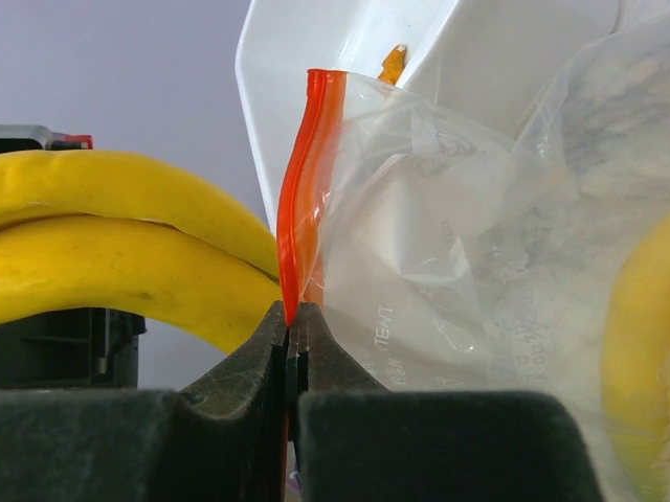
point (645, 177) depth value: 29 centimeters
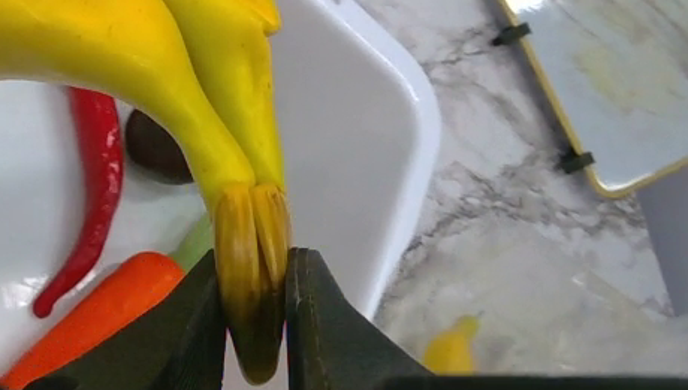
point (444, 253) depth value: 56 centimeters
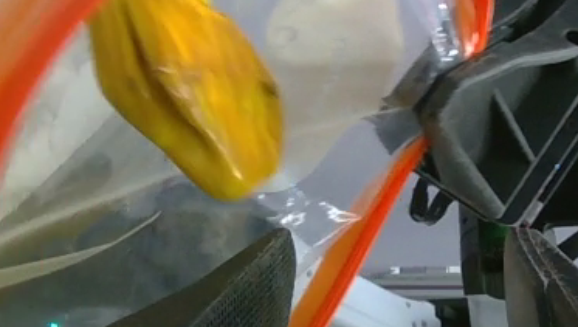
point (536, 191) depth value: 22 centimeters
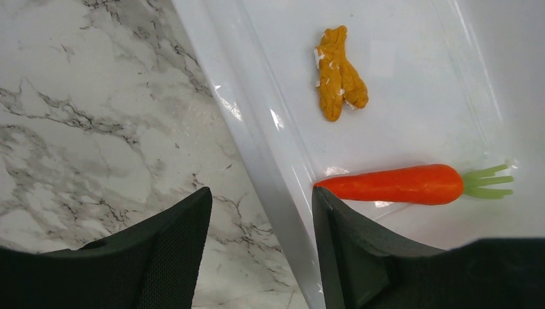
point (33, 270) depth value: 4 centimeters
